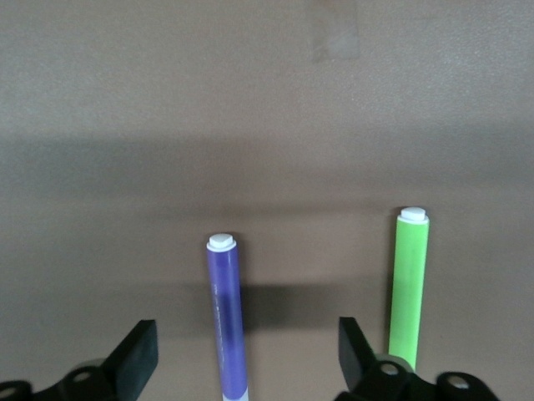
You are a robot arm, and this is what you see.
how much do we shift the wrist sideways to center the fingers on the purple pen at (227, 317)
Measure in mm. 13 mm left.
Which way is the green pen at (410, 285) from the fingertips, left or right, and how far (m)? That's 0.087 m right.
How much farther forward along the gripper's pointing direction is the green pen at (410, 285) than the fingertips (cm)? Still 1.2 cm.
